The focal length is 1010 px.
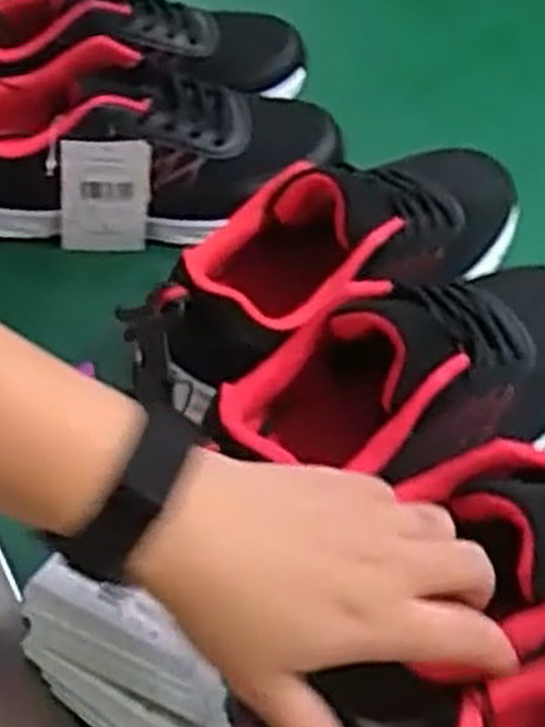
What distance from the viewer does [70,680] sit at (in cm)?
41.5

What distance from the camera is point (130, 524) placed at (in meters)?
0.333

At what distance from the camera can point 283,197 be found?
1.704 ft

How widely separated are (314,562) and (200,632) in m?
0.045

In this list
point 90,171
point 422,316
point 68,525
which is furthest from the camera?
point 90,171

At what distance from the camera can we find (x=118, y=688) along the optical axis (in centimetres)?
41.8

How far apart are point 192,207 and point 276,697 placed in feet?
1.027

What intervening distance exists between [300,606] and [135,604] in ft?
0.407

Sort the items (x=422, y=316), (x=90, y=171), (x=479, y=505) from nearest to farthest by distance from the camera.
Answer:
(x=479, y=505) < (x=422, y=316) < (x=90, y=171)

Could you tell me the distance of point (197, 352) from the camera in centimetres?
50.4

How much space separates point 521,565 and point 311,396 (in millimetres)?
145

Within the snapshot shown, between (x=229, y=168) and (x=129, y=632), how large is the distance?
0.277 meters

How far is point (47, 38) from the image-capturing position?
22.97 inches

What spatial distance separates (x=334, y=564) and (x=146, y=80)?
33.8 cm

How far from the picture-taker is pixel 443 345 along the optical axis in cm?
47.7

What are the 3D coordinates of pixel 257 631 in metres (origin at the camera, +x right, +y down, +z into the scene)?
(-0.006, 0.088, 0.348)

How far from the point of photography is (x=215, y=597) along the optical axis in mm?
340

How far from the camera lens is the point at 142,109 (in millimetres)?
552

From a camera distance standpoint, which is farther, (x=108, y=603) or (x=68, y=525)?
(x=108, y=603)

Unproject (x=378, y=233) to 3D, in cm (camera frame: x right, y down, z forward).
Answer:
(5.2, -6.6, 51.1)

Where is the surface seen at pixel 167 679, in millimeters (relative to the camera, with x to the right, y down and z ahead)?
(-44, 127, 424)

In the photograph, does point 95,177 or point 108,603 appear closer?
point 108,603

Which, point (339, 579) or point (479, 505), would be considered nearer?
point (339, 579)
